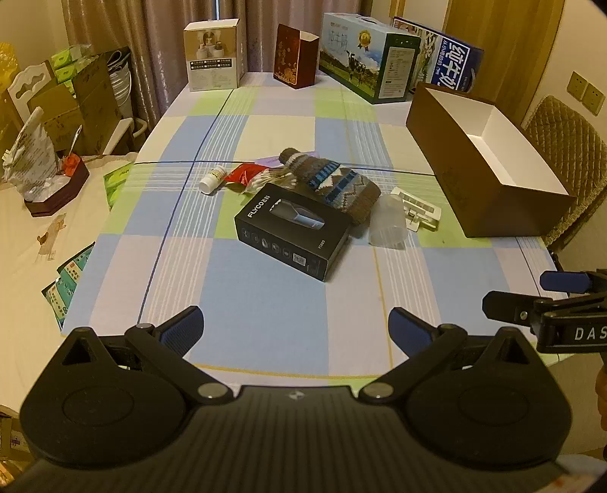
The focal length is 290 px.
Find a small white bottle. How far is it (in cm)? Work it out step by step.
Location: (211, 180)
Endpoints: (201, 192), (223, 167)
Size in pixels = sqrt((223 - 201)**2 + (192 - 167)**2) = 33 px
Physical size ~ 5.1 cm
Depth = focal length * physical size / size in pixels = 290 * 5.1 / 33 = 44.8 cm
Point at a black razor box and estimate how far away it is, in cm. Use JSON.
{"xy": [292, 231], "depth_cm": 32.8}
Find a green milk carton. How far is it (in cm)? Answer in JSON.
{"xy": [368, 57], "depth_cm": 57.4}
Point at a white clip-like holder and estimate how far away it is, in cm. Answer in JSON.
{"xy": [417, 209], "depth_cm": 38.3}
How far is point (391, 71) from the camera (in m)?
0.581
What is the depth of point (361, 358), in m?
0.284
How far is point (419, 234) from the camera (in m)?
0.400
